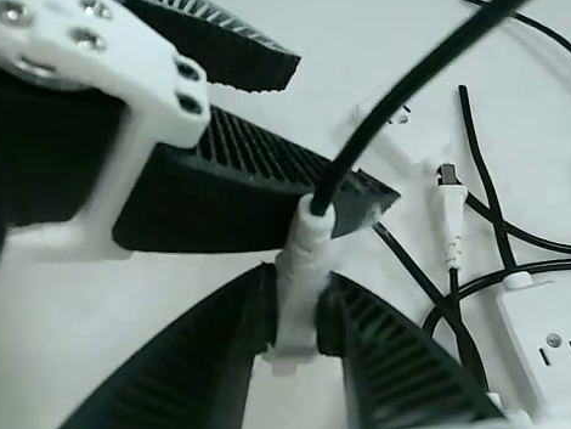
Input: What's the camera depth reading for the white two-prong plug at (x=314, y=229)? Roughly is fine.
Output: 11 centimeters
Input: Length of the straight line joining the spot at (x=356, y=90) and the spot at (x=194, y=119)? Roughly is fine.
Output: 24 centimeters
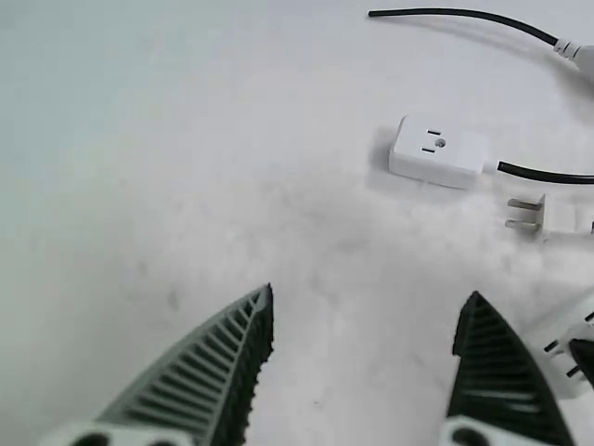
Input: What's the camera depth reading for the spot at (x=96, y=281)? Roughly is fine.
Output: 24 centimeters
Input: Length of the straight line joining the outlet socket at (x=436, y=153) and the spot at (x=81, y=44)? Roughly is fine.
Output: 30 centimeters
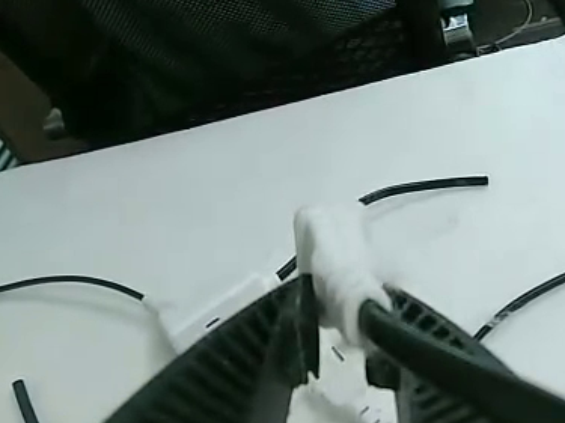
Input: What's the camera depth reading for the spot at (x=20, y=124)? Roughly is fine.
Output: 110 centimeters
Input: Length of the straight line joining the spot at (x=525, y=152) and the spot at (x=268, y=32)? Roughly is fine.
Output: 39 centimeters
